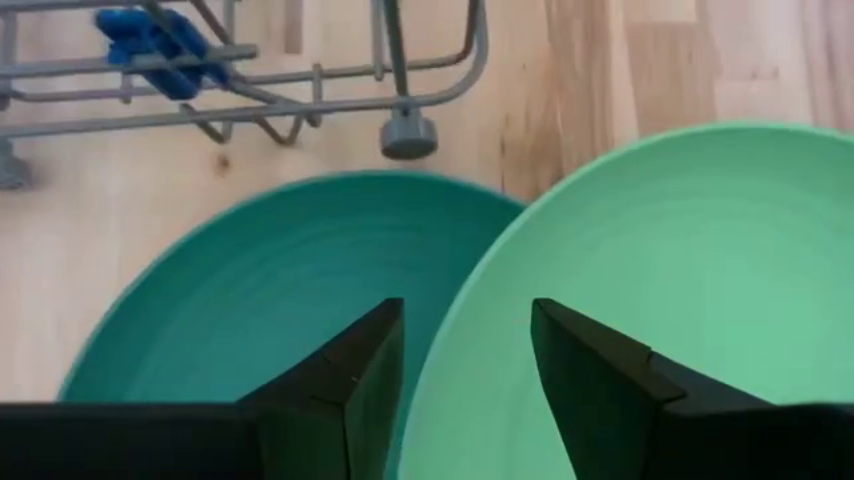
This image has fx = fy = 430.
In the plane perpendicular to the gripper's axis, the tool must move to align with the light green plate at [677, 199] by 3 in right and 1 in up.
To center on the teal plate at [351, 239], the arm must translate left.
In this image, the depth of the light green plate at [677, 199] is roughly 7 in.
The picture puts the teal plate at [351, 239] at a depth of 8 in.
